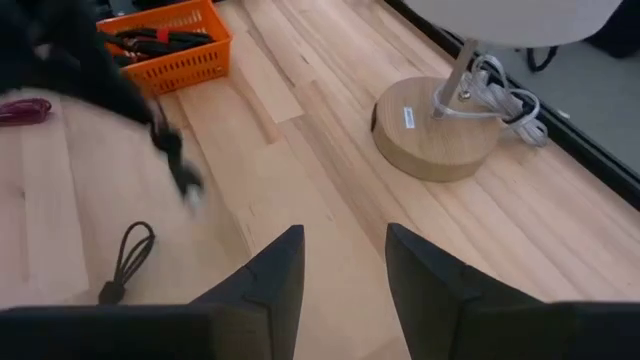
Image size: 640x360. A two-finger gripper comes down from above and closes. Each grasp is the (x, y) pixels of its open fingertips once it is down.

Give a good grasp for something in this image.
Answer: [[438, 74], [492, 45]]

